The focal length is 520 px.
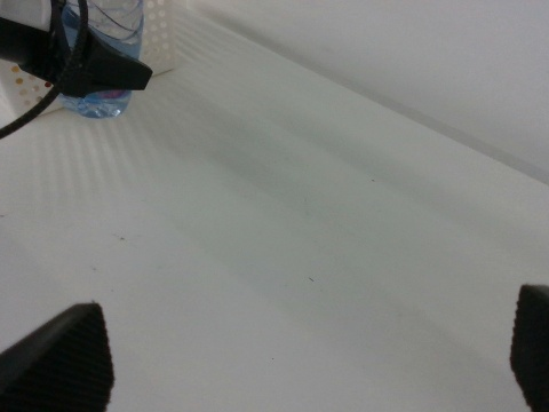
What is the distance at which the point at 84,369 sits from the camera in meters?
0.11

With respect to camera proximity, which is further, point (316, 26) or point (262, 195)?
point (316, 26)

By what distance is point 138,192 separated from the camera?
0.56 meters

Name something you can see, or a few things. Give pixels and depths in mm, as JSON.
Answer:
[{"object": "bottle", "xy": [101, 104], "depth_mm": 440}]

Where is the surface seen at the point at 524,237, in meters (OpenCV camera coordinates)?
(0.261, 0.033, 0.536)

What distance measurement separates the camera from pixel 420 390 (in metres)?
0.41

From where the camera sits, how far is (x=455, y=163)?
61.7cm

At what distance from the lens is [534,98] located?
0.61 meters

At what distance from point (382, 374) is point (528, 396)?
322mm

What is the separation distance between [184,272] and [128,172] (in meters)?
0.16

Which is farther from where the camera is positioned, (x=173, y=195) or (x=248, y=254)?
(x=173, y=195)

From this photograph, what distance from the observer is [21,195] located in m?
0.55

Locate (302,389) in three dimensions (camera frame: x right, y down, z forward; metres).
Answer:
(0.022, 0.144, 0.404)

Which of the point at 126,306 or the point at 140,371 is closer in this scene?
the point at 140,371

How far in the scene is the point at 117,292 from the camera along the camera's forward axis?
0.46 meters

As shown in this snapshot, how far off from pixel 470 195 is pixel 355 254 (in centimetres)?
16.9

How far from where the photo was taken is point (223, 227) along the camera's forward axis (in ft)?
1.71

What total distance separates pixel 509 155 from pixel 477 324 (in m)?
0.30
